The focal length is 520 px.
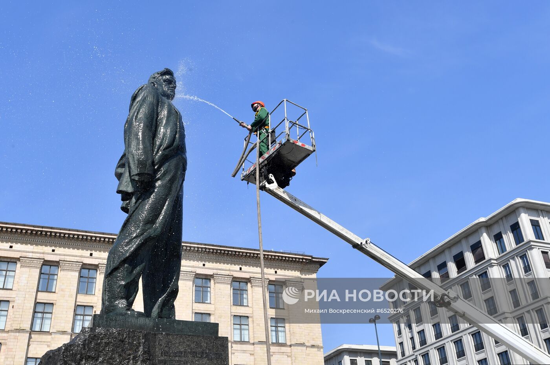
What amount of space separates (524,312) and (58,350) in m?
51.5

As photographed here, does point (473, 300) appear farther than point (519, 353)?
Yes

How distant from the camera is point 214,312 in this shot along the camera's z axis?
40.3 m

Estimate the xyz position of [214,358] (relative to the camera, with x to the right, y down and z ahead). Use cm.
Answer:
(-55, 161, 475)

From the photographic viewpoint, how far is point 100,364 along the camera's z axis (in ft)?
14.0

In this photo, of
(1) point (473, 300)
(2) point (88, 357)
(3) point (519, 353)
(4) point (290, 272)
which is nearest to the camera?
(2) point (88, 357)

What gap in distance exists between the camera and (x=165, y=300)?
5.30 m

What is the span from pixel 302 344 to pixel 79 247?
19046mm

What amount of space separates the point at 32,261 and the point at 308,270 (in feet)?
72.3

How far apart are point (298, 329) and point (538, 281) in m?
23.1

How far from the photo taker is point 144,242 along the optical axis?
514 centimetres

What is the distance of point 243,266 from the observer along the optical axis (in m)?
43.7

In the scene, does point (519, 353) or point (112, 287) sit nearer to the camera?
point (112, 287)

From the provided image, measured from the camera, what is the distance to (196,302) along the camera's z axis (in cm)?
4034

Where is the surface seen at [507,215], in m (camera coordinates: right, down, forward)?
(23.95, 3.40, 53.66)

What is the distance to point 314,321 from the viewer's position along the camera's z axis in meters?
43.2

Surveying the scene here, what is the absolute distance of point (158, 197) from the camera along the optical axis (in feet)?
17.6

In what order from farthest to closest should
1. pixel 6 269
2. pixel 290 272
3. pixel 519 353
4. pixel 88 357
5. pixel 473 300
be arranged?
pixel 473 300 → pixel 290 272 → pixel 6 269 → pixel 519 353 → pixel 88 357

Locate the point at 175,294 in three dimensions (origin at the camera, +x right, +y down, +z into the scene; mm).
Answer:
(-1043, 1172, 5438)

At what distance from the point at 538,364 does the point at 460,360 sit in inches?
1714

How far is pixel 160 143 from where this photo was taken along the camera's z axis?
5641mm

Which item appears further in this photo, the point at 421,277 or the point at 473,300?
the point at 473,300

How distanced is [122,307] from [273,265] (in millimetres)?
39726
